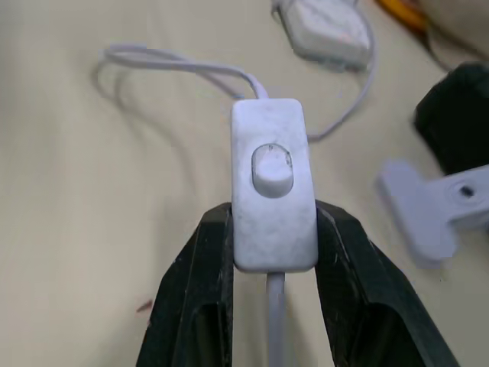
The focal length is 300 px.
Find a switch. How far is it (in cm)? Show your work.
Pixel: (272, 195)
Endpoints: (272, 144), (272, 197)
Apparent size = 197 - 144 = 53 px
True size ≈ 1.6 cm
Depth = focal length · true size / apparent size = 300 · 1.6 / 53 = 9.1 cm
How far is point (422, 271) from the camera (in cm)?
17.8
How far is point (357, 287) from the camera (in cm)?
6.1
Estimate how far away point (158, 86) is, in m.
0.19
